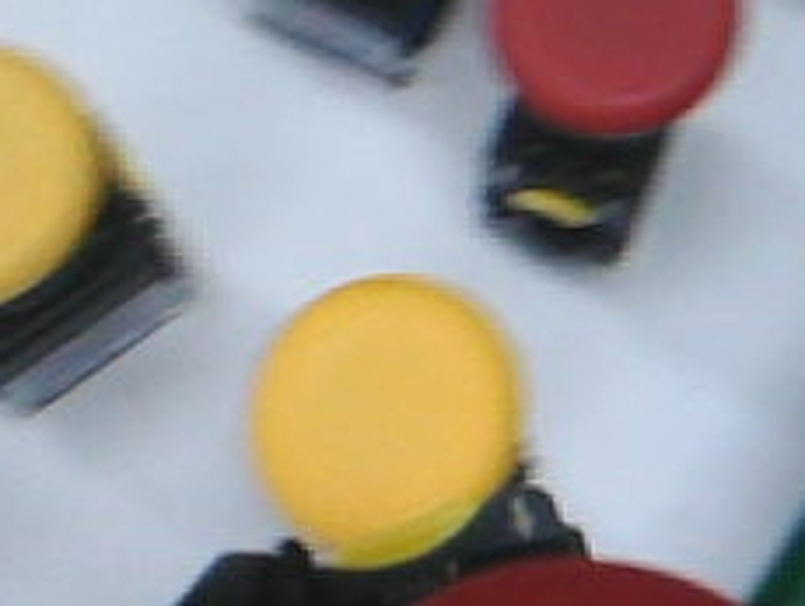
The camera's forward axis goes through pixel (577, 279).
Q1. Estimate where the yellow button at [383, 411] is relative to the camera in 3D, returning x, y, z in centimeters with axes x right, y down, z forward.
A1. (-2.6, 1.8, 23.2)

